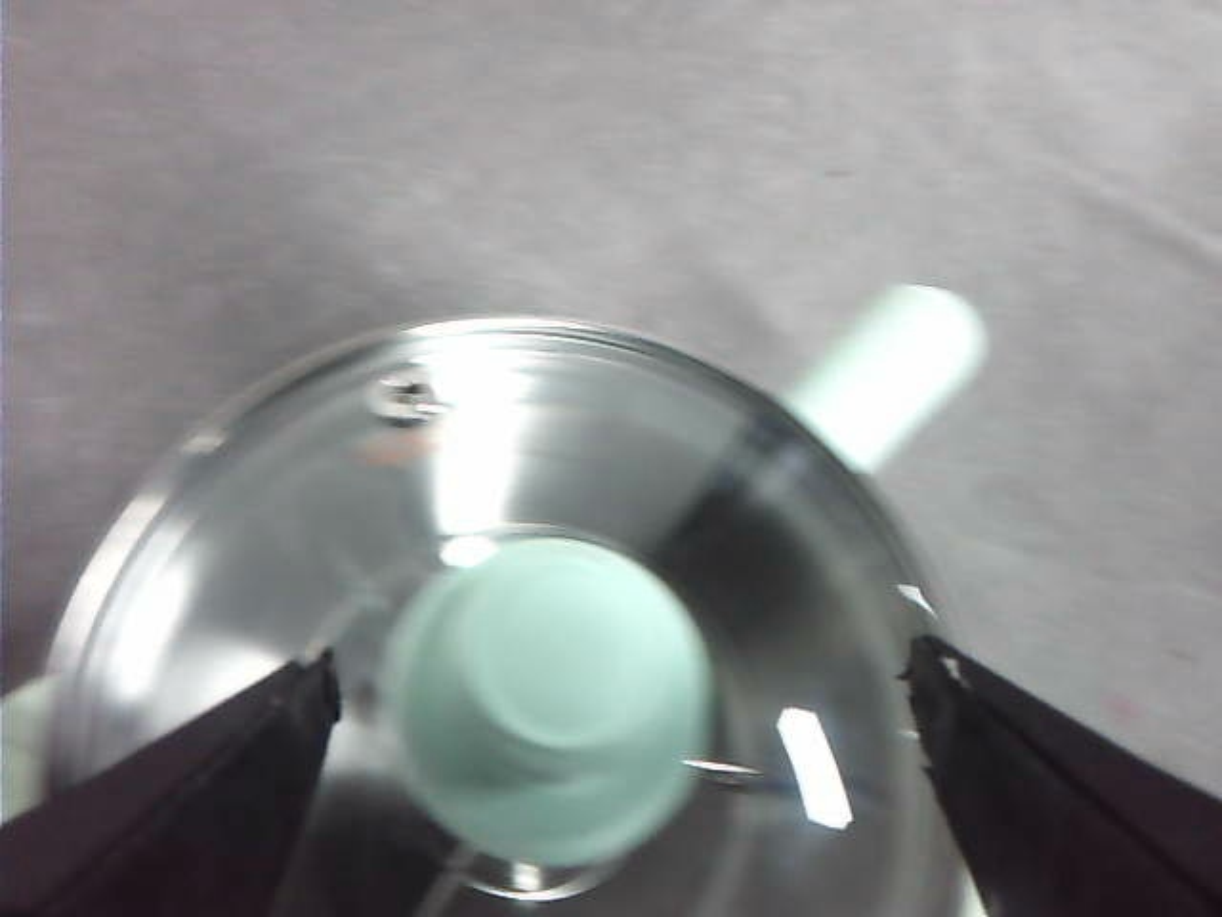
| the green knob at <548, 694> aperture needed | 1.9 in |
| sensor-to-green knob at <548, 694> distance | 4.5 in |
